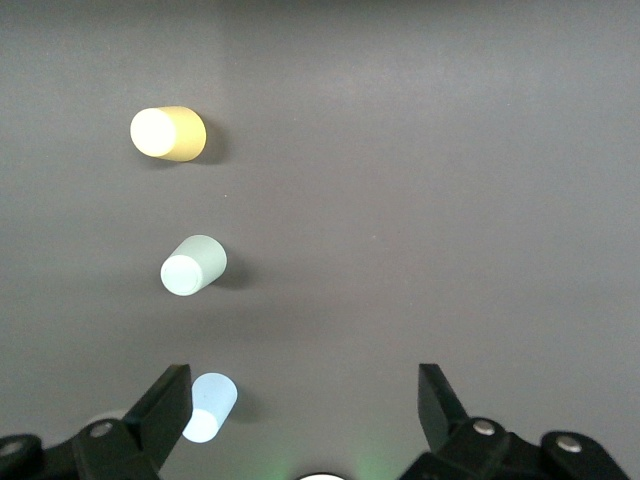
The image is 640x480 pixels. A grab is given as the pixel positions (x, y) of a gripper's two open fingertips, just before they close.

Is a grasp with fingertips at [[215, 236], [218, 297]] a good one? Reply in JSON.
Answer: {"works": false, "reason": "slips"}

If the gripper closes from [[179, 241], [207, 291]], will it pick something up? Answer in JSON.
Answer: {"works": true}

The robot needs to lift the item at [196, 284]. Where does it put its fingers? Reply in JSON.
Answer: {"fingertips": [[183, 237], [191, 299]]}

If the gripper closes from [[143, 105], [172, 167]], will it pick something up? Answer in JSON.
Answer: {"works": true}

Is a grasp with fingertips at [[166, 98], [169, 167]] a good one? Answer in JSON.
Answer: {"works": true}

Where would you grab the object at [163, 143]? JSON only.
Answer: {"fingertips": [[167, 99], [168, 167]]}

